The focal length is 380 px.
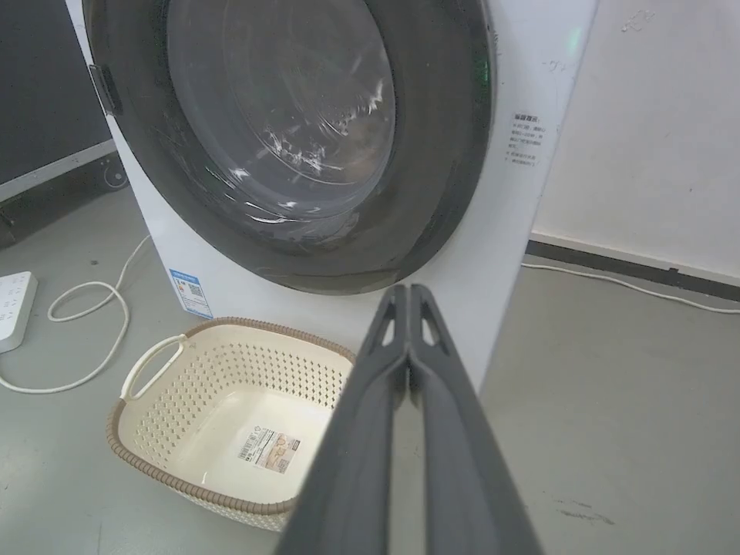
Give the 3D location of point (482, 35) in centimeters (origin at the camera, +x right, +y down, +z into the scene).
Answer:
(8.3, -17.9, 26.9)

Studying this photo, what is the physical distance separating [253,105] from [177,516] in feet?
1.86

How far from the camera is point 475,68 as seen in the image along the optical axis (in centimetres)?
27.6

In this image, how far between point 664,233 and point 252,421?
3.159 ft

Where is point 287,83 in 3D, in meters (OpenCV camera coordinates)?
(-0.098, -0.231, 0.452)

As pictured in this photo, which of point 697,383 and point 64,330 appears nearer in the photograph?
point 697,383

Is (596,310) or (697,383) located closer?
(697,383)

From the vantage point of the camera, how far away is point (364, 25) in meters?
0.36

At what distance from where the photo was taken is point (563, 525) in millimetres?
504

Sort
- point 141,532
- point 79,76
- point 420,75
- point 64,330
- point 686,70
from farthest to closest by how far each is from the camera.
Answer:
point 79,76 → point 64,330 → point 686,70 → point 141,532 → point 420,75

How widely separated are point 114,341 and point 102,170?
0.76 m

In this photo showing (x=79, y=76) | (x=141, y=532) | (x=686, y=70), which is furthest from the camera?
(x=79, y=76)

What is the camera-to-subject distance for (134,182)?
618 mm

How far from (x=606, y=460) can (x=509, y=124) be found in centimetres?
55.4

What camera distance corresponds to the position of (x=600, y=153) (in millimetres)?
783

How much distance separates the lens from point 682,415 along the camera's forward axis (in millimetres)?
622

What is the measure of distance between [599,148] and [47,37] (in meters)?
1.37

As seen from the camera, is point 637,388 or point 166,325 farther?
point 166,325

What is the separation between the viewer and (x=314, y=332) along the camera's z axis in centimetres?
65.7

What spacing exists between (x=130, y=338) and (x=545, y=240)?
97.6 cm

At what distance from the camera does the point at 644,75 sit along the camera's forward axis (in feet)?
2.20

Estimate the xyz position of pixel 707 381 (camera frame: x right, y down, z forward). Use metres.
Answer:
(0.659, 0.205, 0.671)

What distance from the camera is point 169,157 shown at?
0.51 m
